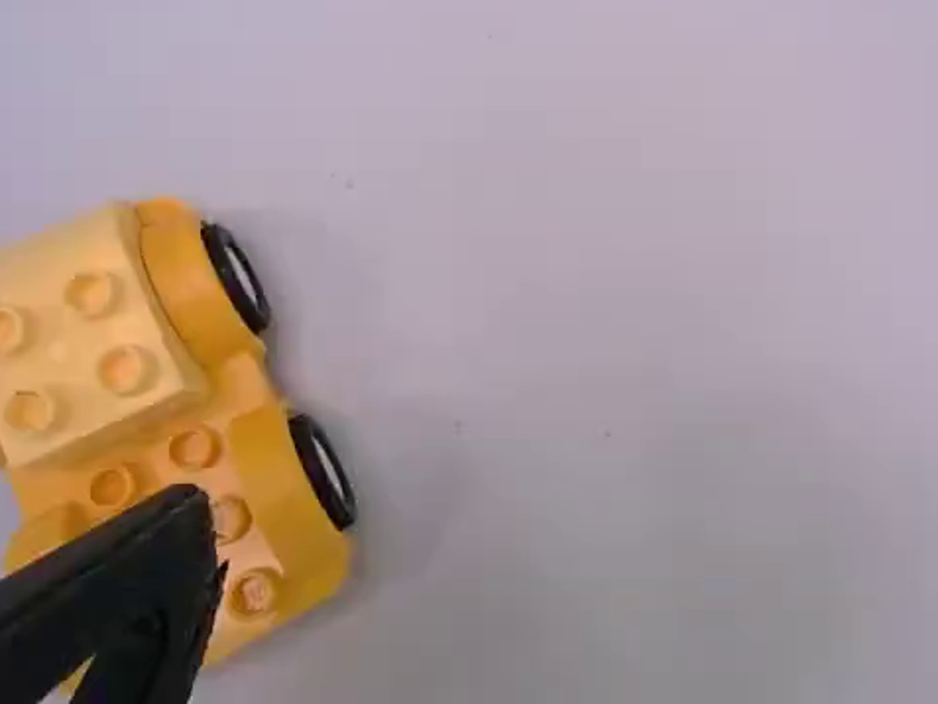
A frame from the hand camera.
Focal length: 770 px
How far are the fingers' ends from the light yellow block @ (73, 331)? roughly 0.111 m
